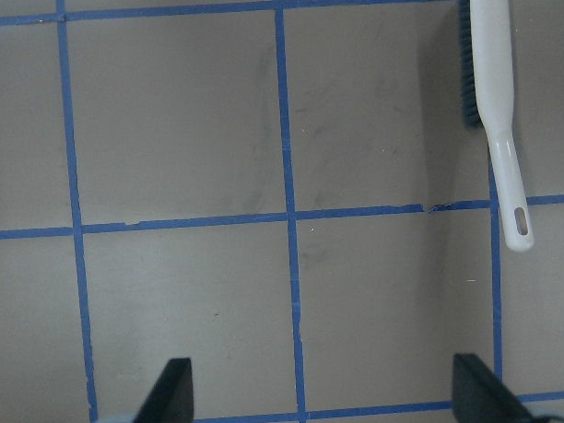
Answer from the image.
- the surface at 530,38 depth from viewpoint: 19 in
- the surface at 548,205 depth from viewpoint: 19 in
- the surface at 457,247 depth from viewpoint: 20 in
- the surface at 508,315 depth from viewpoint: 20 in
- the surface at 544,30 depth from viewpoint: 19 in
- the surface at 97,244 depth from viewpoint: 20 in
